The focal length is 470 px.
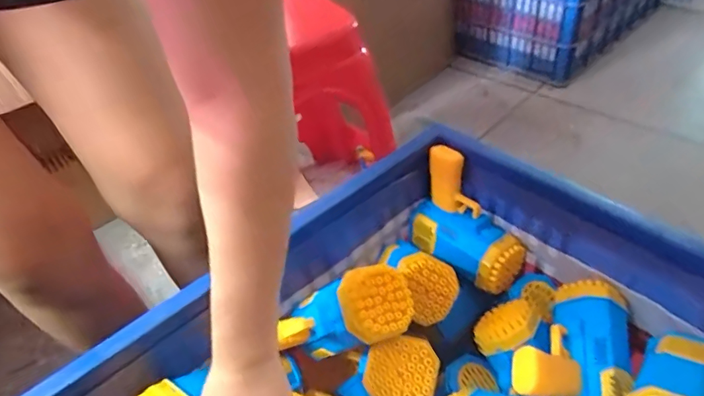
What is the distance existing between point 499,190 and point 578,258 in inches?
5.10

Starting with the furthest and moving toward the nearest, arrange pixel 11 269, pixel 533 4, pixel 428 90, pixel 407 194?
pixel 428 90, pixel 533 4, pixel 407 194, pixel 11 269

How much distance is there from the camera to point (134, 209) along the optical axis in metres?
0.544

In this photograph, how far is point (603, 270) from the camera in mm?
532

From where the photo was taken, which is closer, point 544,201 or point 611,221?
point 611,221

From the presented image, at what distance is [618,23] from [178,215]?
5.473ft

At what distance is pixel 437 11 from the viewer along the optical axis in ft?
4.666

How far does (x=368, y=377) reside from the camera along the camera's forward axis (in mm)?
490

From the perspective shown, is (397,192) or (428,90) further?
(428,90)

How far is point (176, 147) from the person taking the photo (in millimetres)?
529

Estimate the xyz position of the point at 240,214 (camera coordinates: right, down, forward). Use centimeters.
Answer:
(-7.6, 1.3, 34.7)

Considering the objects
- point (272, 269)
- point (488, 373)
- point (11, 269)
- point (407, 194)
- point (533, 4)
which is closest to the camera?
point (272, 269)

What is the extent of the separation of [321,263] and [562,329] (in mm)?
290

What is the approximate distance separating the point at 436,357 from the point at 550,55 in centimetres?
129.5

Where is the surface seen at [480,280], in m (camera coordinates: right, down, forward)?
(0.170, 0.108, 0.597)

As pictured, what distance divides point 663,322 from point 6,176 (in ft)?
2.255

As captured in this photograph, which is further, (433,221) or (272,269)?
(433,221)

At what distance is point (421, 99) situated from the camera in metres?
1.804

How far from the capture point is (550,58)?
4.893 ft

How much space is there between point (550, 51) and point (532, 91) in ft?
0.498

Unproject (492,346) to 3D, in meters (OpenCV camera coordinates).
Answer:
(0.163, 0.172, 0.520)

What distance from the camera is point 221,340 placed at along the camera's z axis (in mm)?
390

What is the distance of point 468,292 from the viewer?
62.3cm
